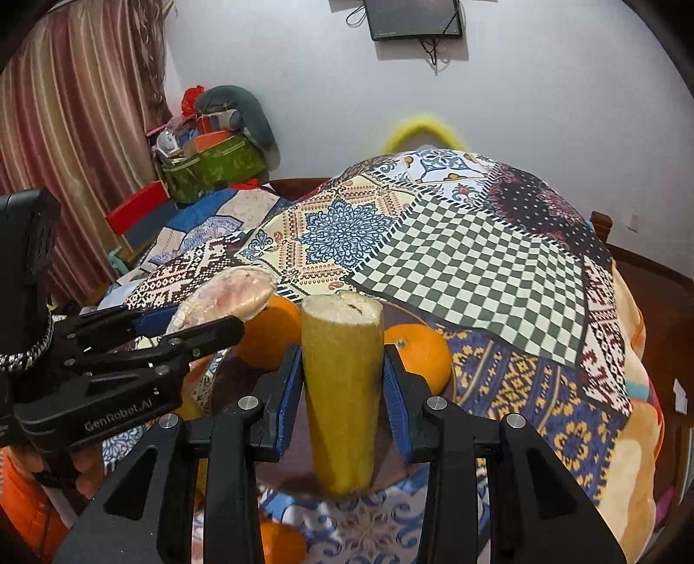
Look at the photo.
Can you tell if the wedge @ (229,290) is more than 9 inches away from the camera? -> no
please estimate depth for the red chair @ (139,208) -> Maybe 80.5 centimeters.
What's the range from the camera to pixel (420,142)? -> It's roughly 110.3 centimeters from the lens.
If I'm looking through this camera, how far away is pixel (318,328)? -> Around 10.0 centimeters.
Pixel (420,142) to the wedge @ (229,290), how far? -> Looks like 125.3 centimeters.
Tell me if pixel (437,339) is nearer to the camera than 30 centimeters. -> yes
